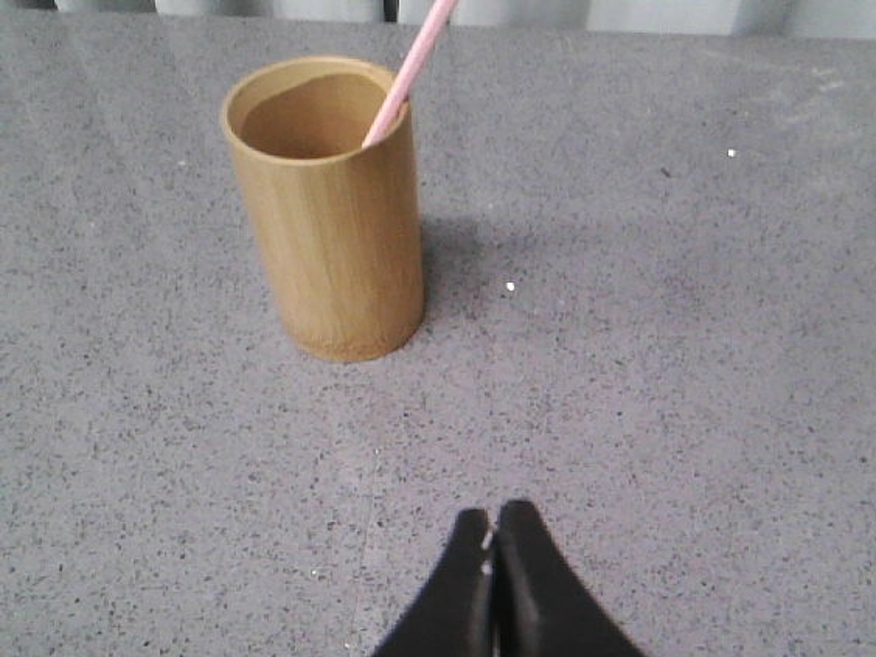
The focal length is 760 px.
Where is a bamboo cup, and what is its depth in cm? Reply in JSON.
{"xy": [330, 201], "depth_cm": 31.6}
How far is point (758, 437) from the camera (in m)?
0.382
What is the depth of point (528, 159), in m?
0.525
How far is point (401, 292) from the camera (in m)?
0.383
